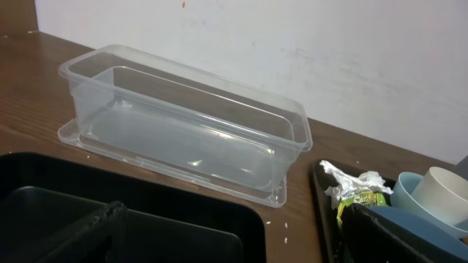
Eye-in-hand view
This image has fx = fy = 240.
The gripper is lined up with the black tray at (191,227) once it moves 4.9 cm left and 14.0 cm down.
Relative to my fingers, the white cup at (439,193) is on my right.
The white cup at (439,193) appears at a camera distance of 33.3 cm.
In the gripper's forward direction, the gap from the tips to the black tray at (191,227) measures 12.0 cm.
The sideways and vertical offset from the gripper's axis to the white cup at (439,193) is 28.9 cm right and 15.3 cm down.
